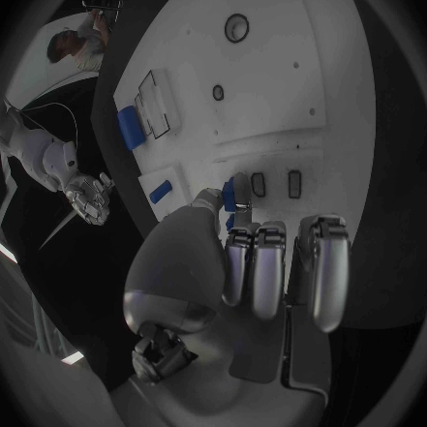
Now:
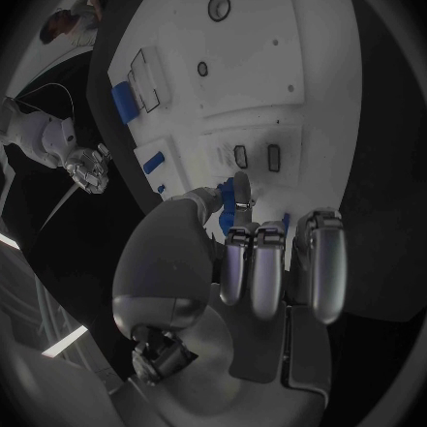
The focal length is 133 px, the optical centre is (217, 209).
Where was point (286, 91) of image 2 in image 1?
[307, 115]
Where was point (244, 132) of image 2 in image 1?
[263, 158]
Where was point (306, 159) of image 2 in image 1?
[326, 182]
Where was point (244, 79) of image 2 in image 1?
[264, 103]
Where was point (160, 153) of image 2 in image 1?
[167, 182]
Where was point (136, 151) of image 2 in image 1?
[140, 179]
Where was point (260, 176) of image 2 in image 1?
[279, 204]
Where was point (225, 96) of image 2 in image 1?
[242, 121]
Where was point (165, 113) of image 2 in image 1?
[174, 140]
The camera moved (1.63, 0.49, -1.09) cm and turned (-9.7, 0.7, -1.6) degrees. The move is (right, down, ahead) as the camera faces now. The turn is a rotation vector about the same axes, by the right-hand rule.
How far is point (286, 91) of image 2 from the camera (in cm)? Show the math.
Same point in image 1: (307, 115)
Lens distortion: too large to triangulate
Estimated depth ≈ 7.8 cm
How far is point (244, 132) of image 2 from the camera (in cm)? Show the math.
Same point in image 1: (263, 158)
Lens distortion: too large to triangulate
Estimated depth ≈ 11.9 cm
